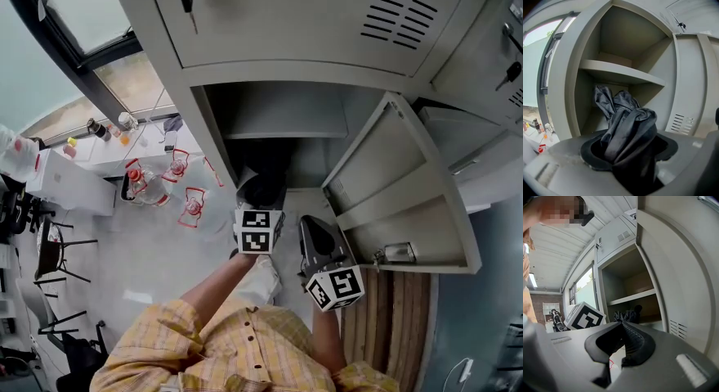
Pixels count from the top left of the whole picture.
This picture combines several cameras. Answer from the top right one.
closer to viewer the spot at (641, 77) vs the spot at (644, 63):
The spot at (641, 77)
the spot at (658, 79) or the shelf at pixel (618, 71) in front:
The shelf at pixel (618, 71)
the spot at (598, 133) camera range:
75 millimeters
the spot at (663, 108) distance from viewpoint:
186 millimeters
range to the spot at (654, 78):
165 millimeters
direct distance the shelf at pixel (618, 71)–the spot at (598, 133):
136 millimeters
the spot at (674, 67) depth value:
141 millimeters
